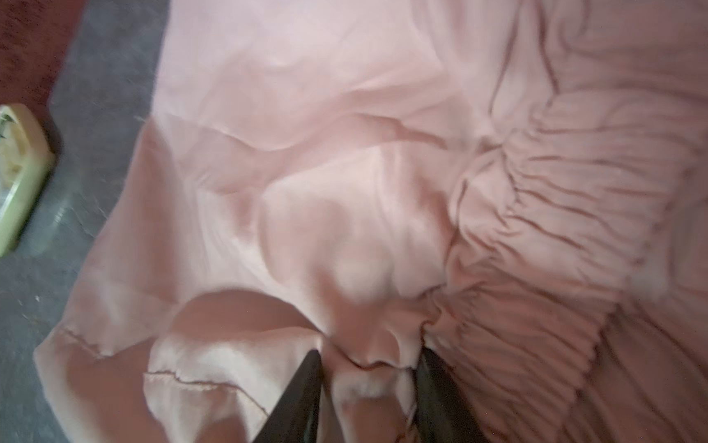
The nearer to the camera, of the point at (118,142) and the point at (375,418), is the point at (375,418).
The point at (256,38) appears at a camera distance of 6.3 inches.
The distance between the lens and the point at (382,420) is 3.4 inches.
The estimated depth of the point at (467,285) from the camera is 3.5 inches.
